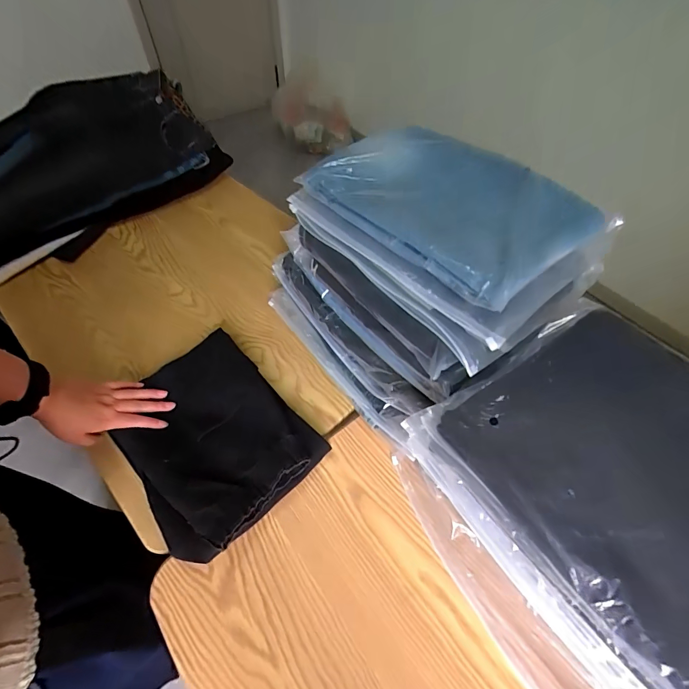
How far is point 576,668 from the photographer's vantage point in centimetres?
40.8

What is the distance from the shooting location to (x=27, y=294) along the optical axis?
0.735 m

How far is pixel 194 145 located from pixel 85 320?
0.542 m

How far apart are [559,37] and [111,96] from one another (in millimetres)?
1074

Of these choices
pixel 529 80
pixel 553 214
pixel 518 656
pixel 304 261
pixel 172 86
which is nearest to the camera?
pixel 529 80

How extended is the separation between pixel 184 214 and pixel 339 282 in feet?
1.950

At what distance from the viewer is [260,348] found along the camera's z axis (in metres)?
0.682

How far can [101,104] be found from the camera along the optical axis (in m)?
0.943

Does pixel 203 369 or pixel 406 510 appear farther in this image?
pixel 203 369

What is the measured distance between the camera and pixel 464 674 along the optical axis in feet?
1.358

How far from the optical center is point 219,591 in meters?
0.452

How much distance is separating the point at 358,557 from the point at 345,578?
0.092 ft

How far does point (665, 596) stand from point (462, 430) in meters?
0.182

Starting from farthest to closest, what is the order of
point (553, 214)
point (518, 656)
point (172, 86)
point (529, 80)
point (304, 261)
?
point (172, 86), point (304, 261), point (518, 656), point (553, 214), point (529, 80)

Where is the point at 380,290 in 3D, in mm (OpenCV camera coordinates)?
(42, -63, 429)

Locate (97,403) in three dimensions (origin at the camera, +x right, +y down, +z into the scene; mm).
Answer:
(-339, 80, 511)

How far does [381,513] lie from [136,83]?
3.911 feet

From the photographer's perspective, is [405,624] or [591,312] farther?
[405,624]

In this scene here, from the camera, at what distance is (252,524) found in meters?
0.479

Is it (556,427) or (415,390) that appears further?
(415,390)

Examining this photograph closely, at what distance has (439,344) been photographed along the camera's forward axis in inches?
15.12

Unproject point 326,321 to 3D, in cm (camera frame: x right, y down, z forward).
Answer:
(-2.9, -3.5, 58.2)

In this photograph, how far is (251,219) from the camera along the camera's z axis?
2.837ft
